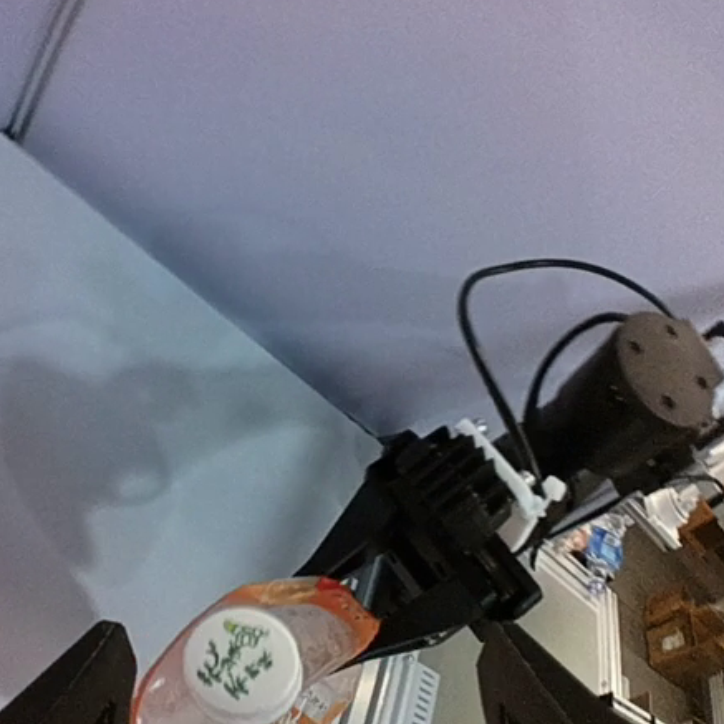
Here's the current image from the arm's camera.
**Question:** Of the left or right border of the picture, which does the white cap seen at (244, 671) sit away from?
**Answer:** right

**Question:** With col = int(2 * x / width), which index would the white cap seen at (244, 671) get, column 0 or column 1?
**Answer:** column 0

